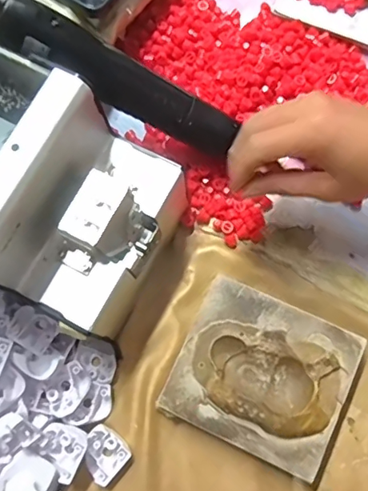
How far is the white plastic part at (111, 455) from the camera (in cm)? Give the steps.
Edge pixels: (125, 442), (93, 481)
Physical size ≈ 3.6 cm
Size in the image = sqrt((125 - 93)^2 + (481 - 442)^2) = 50 px
Focal length ≈ 510 px
Depth = focal length * physical size / size in the image = 510 * 3.6 / 50 = 36.7 cm
